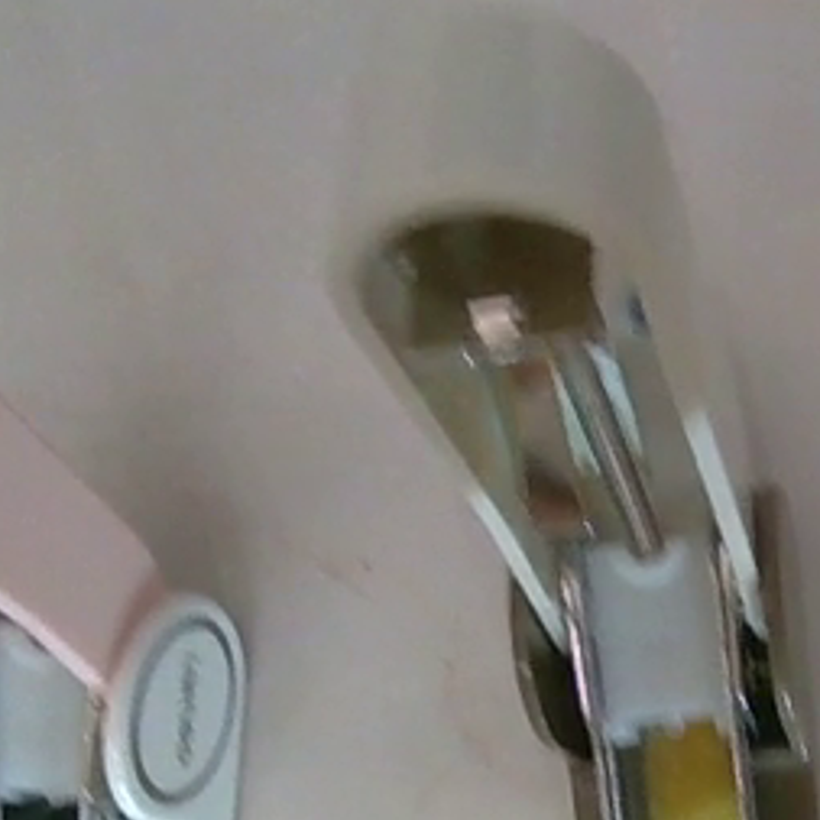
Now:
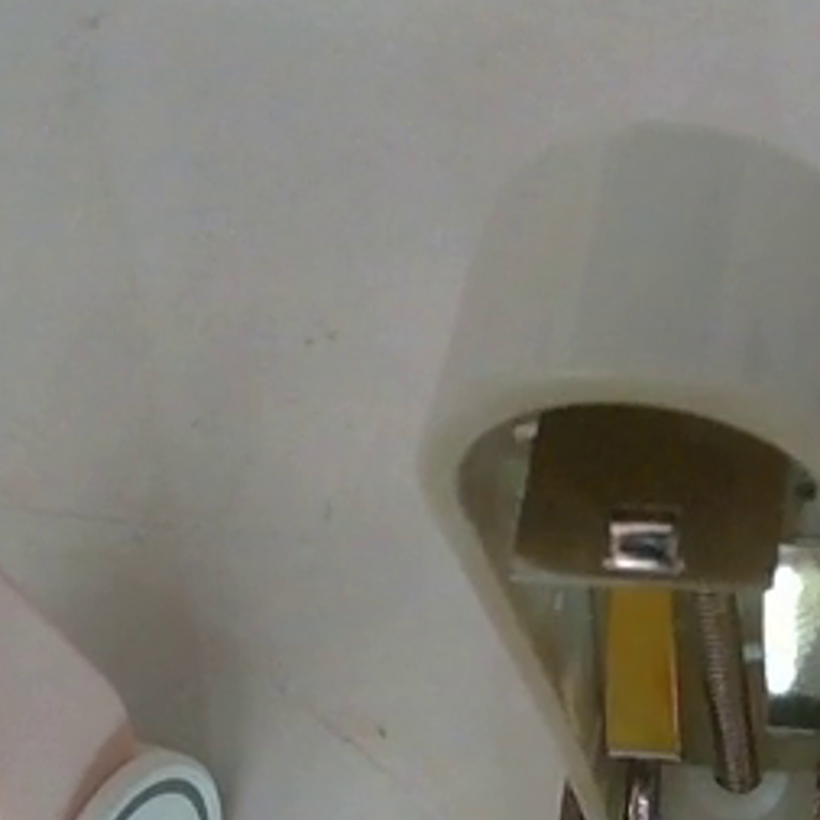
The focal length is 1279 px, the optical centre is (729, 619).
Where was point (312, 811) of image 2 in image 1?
[317, 641]
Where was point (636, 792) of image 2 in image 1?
[567, 574]
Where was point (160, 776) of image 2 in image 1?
[188, 613]
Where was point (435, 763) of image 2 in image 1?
[415, 588]
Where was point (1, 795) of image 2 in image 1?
[65, 622]
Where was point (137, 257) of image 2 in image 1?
[109, 187]
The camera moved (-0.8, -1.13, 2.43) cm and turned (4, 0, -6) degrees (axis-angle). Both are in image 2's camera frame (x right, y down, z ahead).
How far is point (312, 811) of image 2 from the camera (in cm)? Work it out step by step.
Match in image 1: (317, 641)
Lens distortion: small
Corrected for the turn = (317, 641) rotated by (-4, 0, 6) degrees = (311, 687)
Shift in y = 687 − 811 = -124 px
Pixels from centre = 687 − 619 = 68 px
Depth = (focal length × move down − pixels from centre × move ahead) ÷ shift = (1279 × (-1.13) − 68 × 2.43) ÷ (-124) = (-1445.27 − 165.24) ÷ (-124) = -1610.51 ÷ (-124) = 13.0 cm
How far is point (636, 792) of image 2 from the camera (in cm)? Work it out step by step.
Match in image 1: (567, 574)
Lens distortion: small
Corrected for the turn = (567, 574) rotated by (-4, 0, 6) degrees = (568, 646)
Shift in y = 646 − 792 = -146 px
Pixels from centre = 646 − 619 = 27 px
Depth = (focal length × move down − pixels from centre × move ahead) ÷ shift = (1279 × (-1.13) − 27 × 2.43) ÷ (-146) = (-1445.27 − 65.61) ÷ (-146) = -1510.88 ÷ (-146) = 10.3 cm
